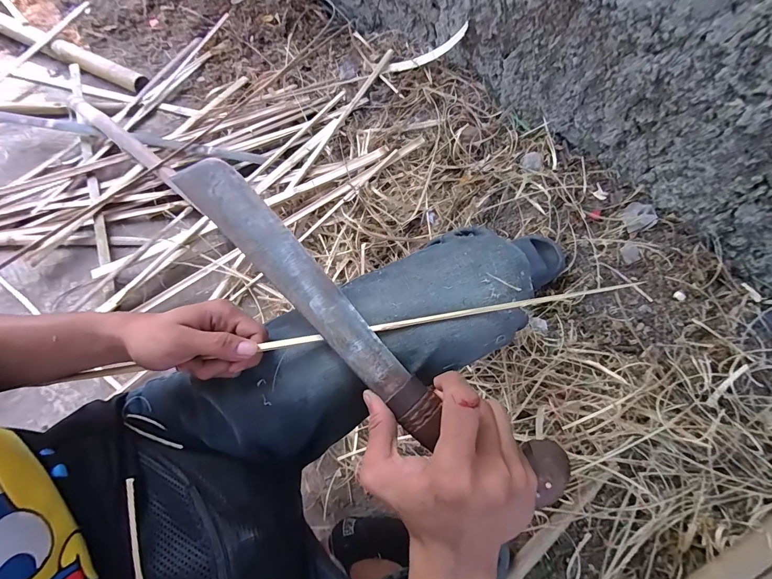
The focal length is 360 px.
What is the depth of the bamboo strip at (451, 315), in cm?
28.6
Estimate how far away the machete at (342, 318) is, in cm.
29.2
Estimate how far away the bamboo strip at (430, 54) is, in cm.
98.6
